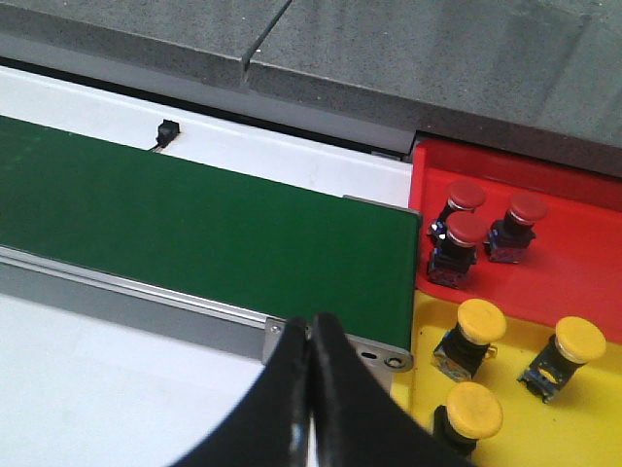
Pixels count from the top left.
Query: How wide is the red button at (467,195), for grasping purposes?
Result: 3.6 cm.
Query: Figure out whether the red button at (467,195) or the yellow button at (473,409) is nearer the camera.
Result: The yellow button.
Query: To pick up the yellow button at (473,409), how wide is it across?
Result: 3.6 cm.
